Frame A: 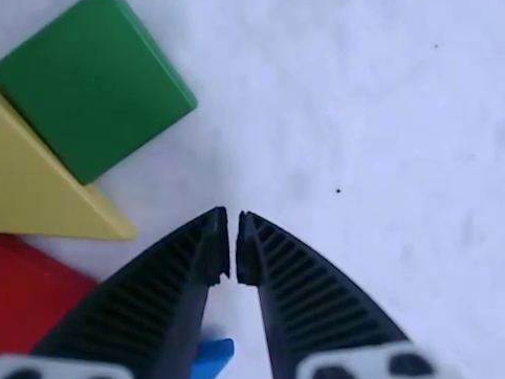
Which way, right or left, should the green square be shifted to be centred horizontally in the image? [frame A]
right
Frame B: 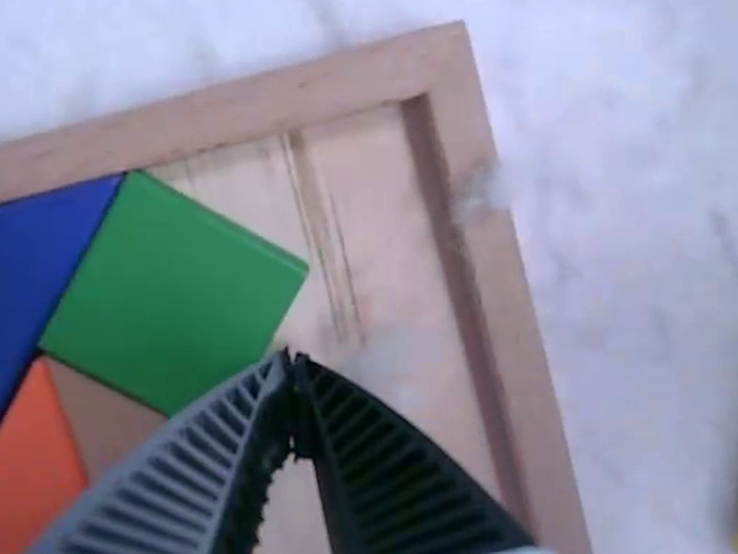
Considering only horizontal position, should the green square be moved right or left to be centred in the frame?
right
